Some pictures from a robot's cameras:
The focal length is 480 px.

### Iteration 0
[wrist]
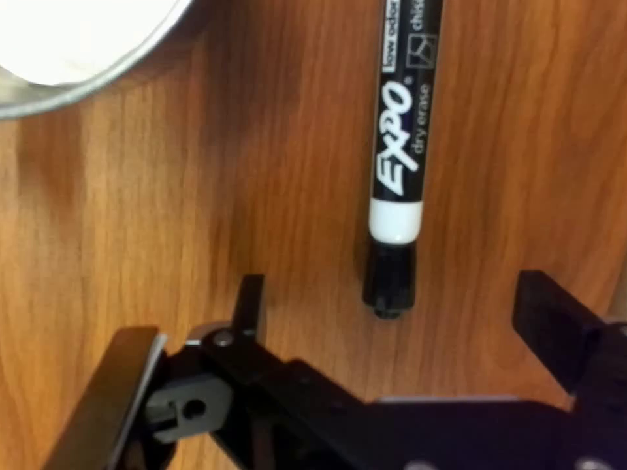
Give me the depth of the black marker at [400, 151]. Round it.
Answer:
approx. 0.14 m
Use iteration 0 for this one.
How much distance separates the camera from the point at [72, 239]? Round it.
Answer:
approx. 0.15 m

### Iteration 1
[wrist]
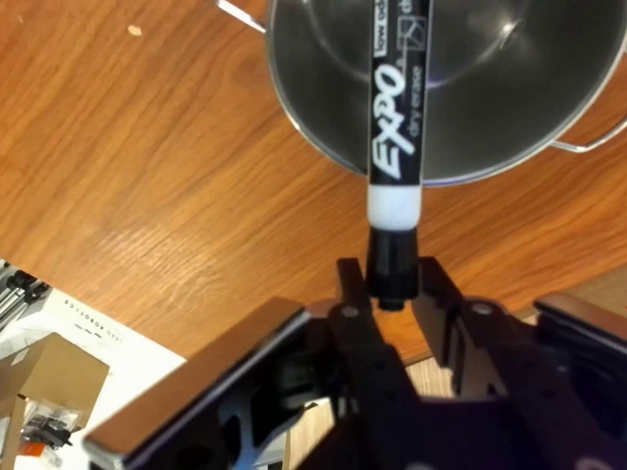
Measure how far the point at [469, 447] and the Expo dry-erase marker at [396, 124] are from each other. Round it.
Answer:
approx. 0.09 m
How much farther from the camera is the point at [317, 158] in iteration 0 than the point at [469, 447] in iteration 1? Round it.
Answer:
0.07 m
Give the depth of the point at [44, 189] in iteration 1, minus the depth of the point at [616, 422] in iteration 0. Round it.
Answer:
0.18 m

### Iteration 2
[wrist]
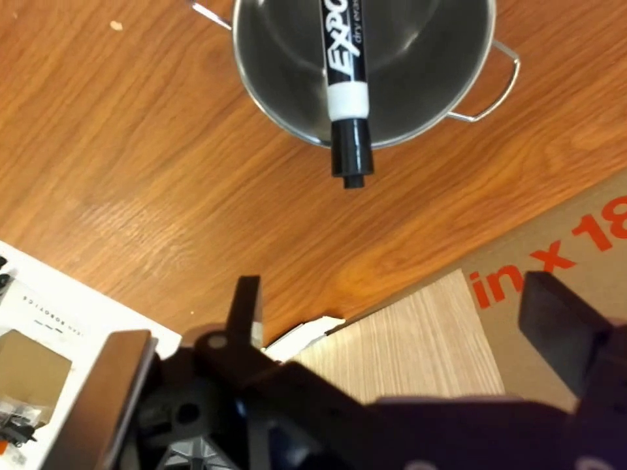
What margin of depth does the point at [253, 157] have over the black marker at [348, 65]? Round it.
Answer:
approx. 0.11 m
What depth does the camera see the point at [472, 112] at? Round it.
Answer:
approx. 0.27 m
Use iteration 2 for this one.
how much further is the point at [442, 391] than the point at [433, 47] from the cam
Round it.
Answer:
approx. 0.10 m
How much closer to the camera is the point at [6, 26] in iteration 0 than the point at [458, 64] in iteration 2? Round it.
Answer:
0.06 m
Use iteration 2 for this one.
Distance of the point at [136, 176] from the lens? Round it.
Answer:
approx. 0.29 m
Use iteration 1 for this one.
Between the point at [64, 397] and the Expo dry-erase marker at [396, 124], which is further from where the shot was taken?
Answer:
the point at [64, 397]
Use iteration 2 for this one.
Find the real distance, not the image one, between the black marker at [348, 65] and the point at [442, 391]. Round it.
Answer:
approx. 0.22 m
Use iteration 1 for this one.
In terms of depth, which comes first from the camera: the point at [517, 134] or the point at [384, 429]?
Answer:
the point at [384, 429]
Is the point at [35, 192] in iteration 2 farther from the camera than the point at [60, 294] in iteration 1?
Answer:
no
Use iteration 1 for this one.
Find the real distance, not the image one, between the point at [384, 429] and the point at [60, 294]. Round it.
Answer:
approx. 1.49 m
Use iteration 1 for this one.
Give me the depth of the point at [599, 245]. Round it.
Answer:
approx. 0.26 m
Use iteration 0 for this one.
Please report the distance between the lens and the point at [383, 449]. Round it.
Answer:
approx. 0.07 m
